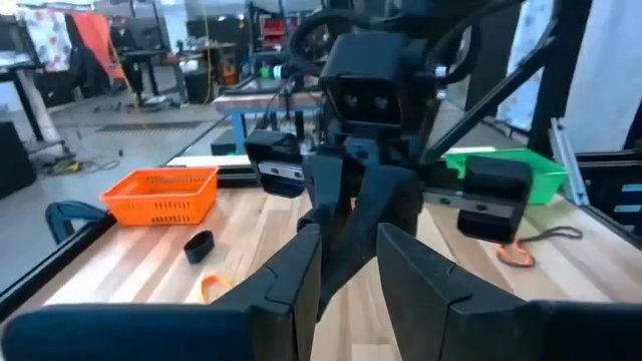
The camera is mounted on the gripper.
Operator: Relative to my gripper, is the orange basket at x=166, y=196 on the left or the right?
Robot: left
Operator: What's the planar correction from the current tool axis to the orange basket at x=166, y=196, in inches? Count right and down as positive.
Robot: [-9.5, 4.9]
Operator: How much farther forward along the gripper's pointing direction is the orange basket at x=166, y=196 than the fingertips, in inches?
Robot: 13.4
